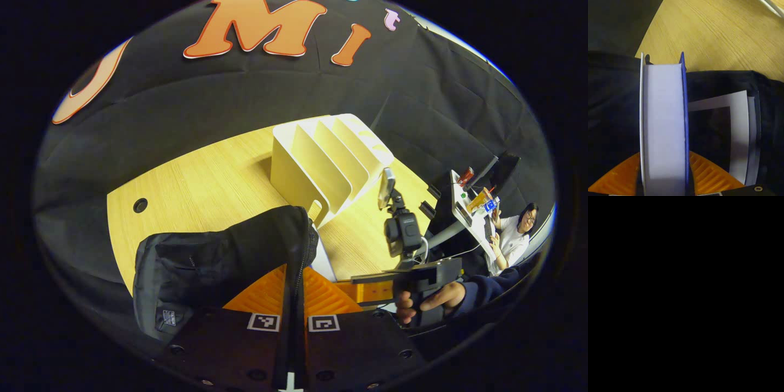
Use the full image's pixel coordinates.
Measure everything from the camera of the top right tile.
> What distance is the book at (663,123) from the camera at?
Roughly 12.0 cm.
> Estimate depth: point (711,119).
Roughly 23.8 cm.
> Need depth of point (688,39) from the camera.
Roughly 37.0 cm.
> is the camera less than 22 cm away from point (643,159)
Yep.
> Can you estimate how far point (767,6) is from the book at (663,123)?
Roughly 24.3 cm.
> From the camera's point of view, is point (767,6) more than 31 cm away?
Nope.
